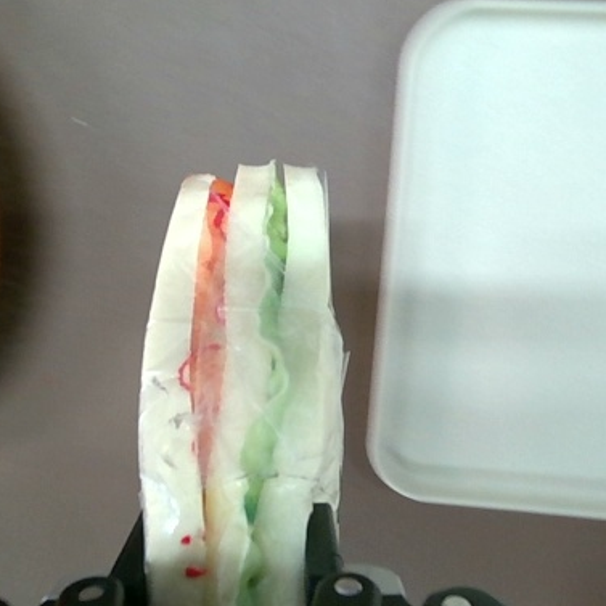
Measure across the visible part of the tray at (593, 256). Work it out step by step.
Physical size ≈ 26.9 cm
Edges: (576, 516), (589, 2)
Size in the image = √((589 - 576)² + (516 - 2)²) = 514 px
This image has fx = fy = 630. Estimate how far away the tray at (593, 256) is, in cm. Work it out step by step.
Depth = focal length · physical size / size in the image = 630 · 26.9 / 514 = 33.0 cm
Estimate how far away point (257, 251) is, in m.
0.182
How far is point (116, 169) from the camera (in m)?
0.342
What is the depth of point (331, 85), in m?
0.319
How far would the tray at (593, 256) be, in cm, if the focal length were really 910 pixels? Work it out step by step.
Depth = focal length · physical size / size in the image = 910 · 26.9 / 514 = 47.6 cm
